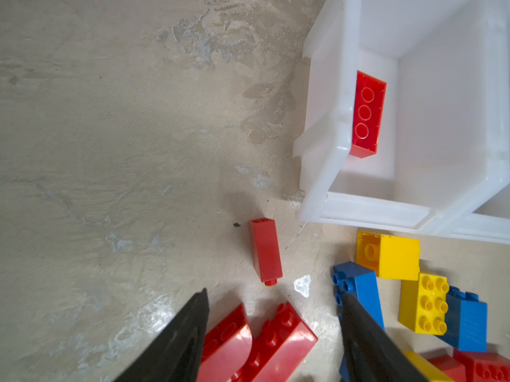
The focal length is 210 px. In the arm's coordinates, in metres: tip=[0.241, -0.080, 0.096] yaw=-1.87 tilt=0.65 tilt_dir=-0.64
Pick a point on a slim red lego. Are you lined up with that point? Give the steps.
Slim red lego: at (263, 231)
Going straight down, the gripper lands at: (248, 267)
Error right in the image ≈ 0.006 m
Error up in the image ≈ 0.028 m
Image right, in the arm's axes = (cos(yaw), sin(yaw)) = (cos(-1.87), sin(-1.87)) = (-0.295, -0.956)
Image up, in the arm's axes = (-sin(yaw), cos(yaw)) = (0.956, -0.295)
Move = error right × image right + error up × image up = 0.006 × (-0.295, -0.956) + 0.028 × (0.956, -0.295) = (0.025, -0.014) m
Target = tip + move = (0.241, -0.080) + (0.025, -0.014) = (0.266, -0.094) m
Length of the move = √(0.025² + (-0.014)²) = 0.029 m
Lined up (within 0.02 m)? 0.029 ≥ 0.02, so no
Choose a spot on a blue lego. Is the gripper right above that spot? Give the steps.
Blue lego: at (465, 336)
Going straight down, the gripper lands at: (248, 267)
Error right in the image ≈ 0.182 m
Error up in the image ≈ -0.059 m
Image right, in the arm's axes = (cos(yaw), sin(yaw)) = (cos(-1.87), sin(-1.87)) = (-0.295, -0.956)
Image up, in the arm's axes = (-sin(yaw), cos(yaw)) = (0.956, -0.295)
Move = error right × image right + error up × image up = 0.182 × (-0.295, -0.956) + (-0.059) × (0.956, -0.295) = (-0.110, -0.157) m
Target = tip + move = (0.241, -0.080) + (-0.110, -0.157) = (0.131, -0.237) m
Length of the move = √((-0.110)² + (-0.157)²) = 0.192 m
Lined up (within 0.02 m)? 0.192 ≥ 0.02, so no
